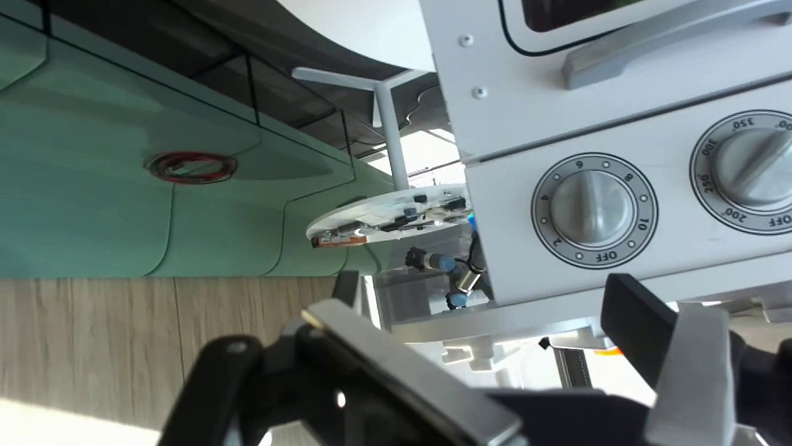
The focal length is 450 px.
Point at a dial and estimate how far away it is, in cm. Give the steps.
Location: (595, 202)
Endpoints: (594, 153), (594, 268)
Size in the image = 268 - 153 = 115 px
Actual size ≈ 6.4 cm
Depth = focal length * actual size / size in the image = 450 * 6.4 / 115 = 25.0 cm
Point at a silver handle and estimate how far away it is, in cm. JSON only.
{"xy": [598, 61], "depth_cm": 23.7}
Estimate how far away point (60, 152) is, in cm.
151.4
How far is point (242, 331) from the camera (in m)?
2.420
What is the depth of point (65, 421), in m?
1.603
